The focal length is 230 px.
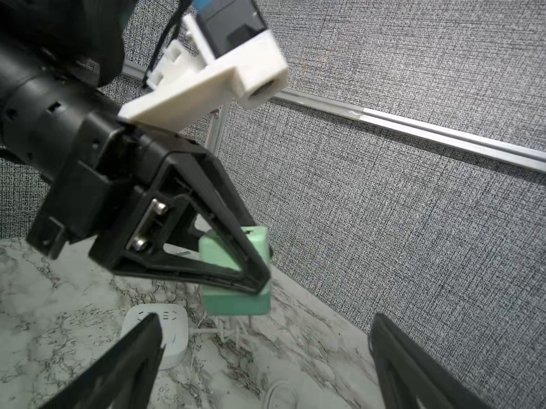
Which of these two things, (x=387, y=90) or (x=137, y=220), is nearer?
(x=137, y=220)

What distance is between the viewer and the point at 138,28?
0.581 meters

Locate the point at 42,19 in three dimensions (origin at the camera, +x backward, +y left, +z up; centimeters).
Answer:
(-10.8, 11.3, 8.4)

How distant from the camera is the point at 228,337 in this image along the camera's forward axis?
440 mm

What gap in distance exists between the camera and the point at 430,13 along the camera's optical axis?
498mm

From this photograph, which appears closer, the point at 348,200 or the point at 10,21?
the point at 10,21

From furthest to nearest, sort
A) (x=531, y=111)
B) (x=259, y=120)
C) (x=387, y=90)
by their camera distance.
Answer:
(x=259, y=120) > (x=387, y=90) > (x=531, y=111)

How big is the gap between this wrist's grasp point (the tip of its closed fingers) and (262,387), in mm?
368

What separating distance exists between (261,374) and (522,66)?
704mm

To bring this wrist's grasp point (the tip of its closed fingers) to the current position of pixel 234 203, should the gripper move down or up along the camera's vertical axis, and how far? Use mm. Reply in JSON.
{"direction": "up", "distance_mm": 49}

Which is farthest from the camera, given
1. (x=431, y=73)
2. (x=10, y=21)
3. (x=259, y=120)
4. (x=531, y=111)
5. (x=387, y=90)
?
(x=259, y=120)

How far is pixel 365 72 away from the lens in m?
0.578

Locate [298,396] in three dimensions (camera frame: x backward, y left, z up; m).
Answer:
(-0.388, -0.041, -0.298)

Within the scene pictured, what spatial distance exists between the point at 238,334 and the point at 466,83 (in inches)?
25.62

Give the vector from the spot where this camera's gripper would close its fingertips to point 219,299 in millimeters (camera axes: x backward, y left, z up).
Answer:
(-35, 30, -2)

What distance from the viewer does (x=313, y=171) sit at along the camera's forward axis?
662 millimetres

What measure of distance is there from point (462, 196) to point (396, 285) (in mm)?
230

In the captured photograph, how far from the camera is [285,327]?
514mm

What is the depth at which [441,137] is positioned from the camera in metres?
0.472

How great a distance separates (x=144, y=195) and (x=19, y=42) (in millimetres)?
100

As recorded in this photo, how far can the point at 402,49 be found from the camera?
20.87 inches

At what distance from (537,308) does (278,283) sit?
508mm

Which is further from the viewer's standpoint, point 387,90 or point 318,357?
point 387,90

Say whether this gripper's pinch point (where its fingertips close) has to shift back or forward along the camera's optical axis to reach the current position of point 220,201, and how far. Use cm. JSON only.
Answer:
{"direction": "forward", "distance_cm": 2.9}

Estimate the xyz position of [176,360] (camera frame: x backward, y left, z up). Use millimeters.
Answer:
(-357, 149, -225)

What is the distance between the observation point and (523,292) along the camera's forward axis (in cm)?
42.5

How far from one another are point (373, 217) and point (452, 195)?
0.162 metres
